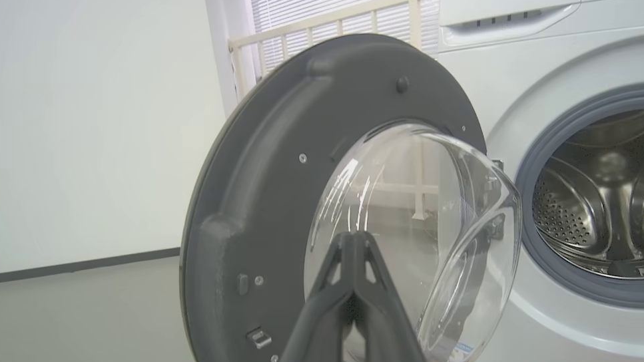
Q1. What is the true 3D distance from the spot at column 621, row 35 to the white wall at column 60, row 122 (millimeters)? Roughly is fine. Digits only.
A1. 1459

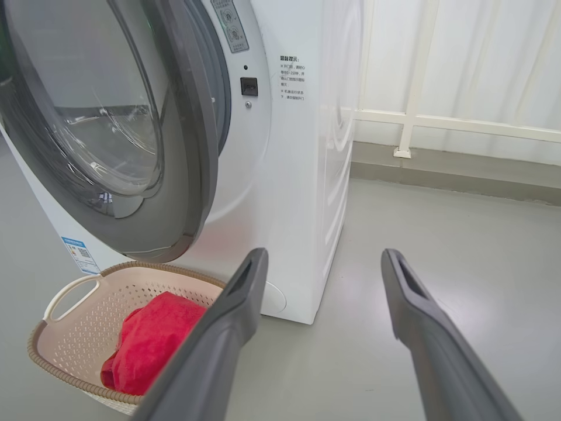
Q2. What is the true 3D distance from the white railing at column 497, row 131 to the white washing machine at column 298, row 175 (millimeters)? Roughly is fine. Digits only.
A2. 985

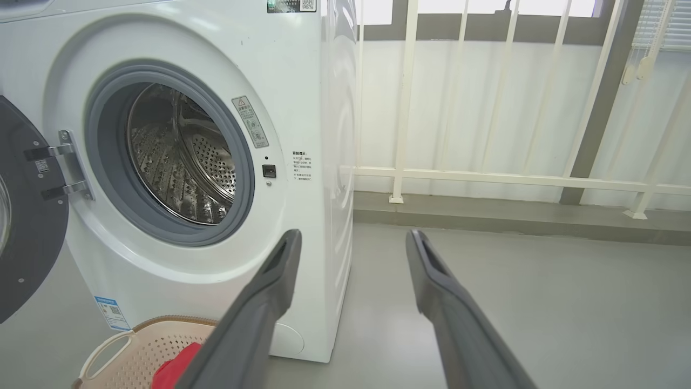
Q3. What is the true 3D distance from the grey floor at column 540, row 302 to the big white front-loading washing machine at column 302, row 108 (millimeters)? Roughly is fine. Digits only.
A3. 873

